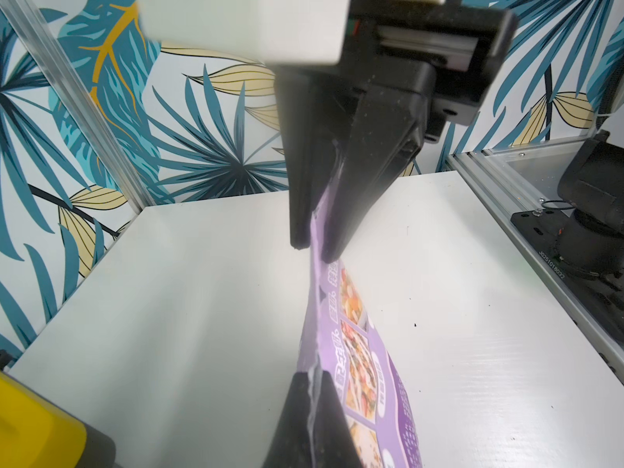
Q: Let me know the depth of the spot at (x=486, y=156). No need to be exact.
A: 0.57 meters.
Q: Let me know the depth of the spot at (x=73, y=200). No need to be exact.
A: 0.50 meters.
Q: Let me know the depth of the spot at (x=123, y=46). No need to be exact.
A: 0.46 meters.
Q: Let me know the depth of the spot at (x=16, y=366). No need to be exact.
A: 0.35 meters.
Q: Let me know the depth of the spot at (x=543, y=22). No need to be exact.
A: 0.45 meters.
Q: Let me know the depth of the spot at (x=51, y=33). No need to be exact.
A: 0.45 meters.
